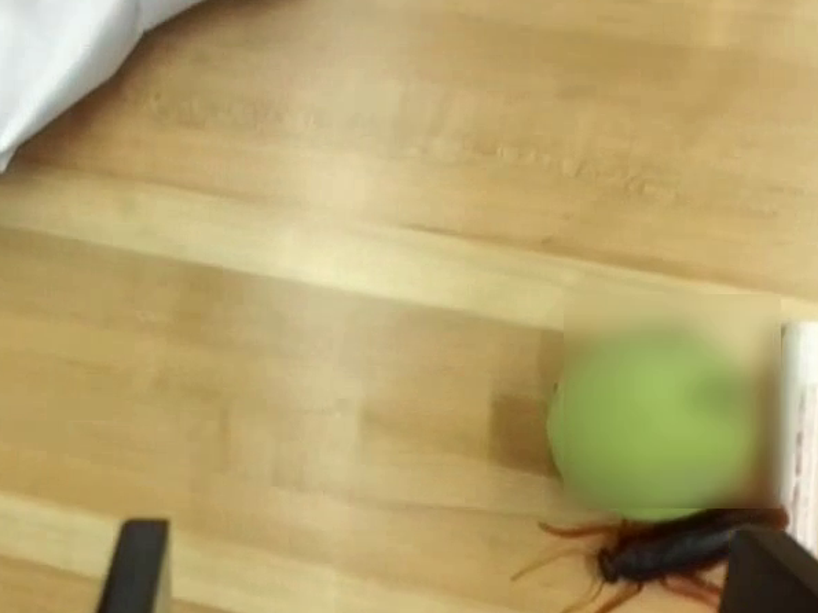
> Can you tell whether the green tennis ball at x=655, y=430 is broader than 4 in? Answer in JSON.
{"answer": false}
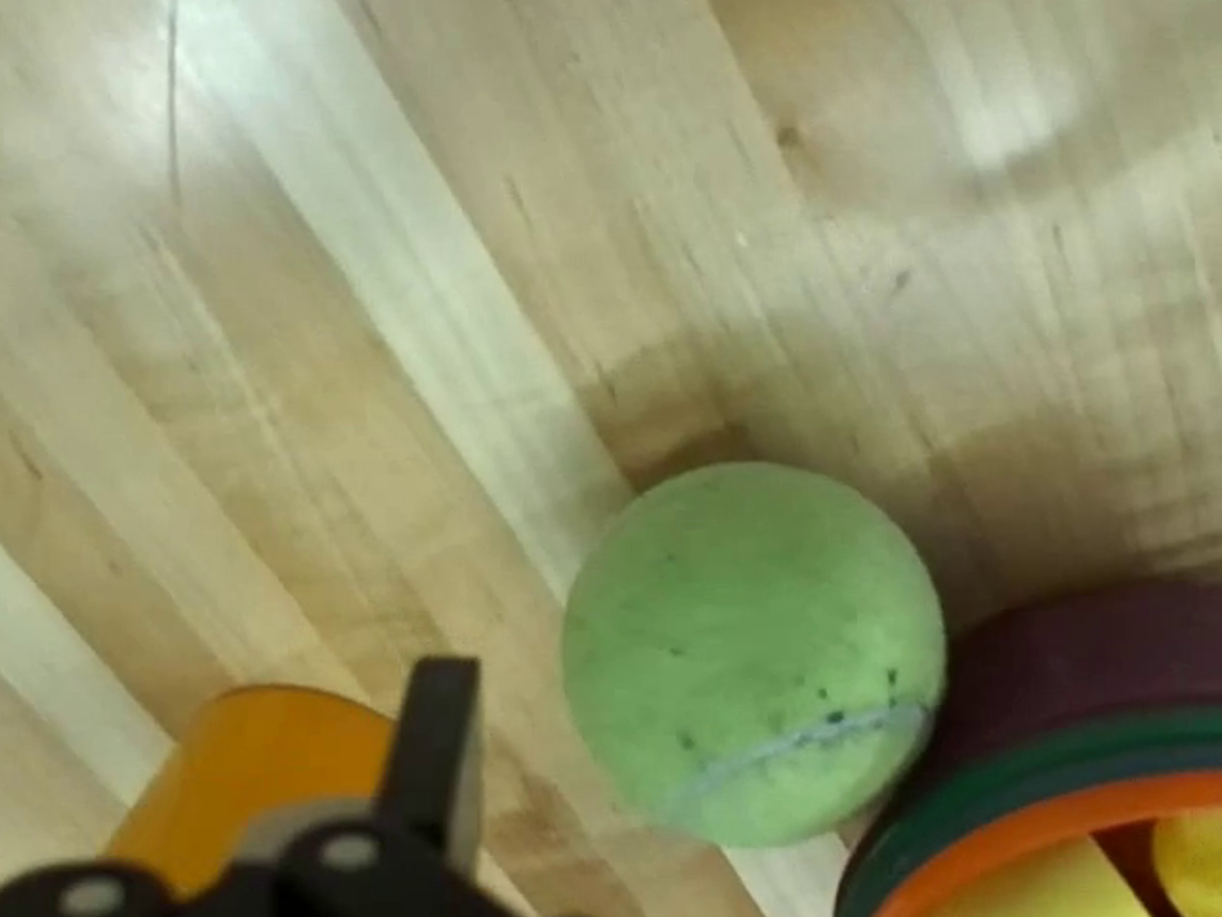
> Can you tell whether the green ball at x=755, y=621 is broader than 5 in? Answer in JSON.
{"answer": false}
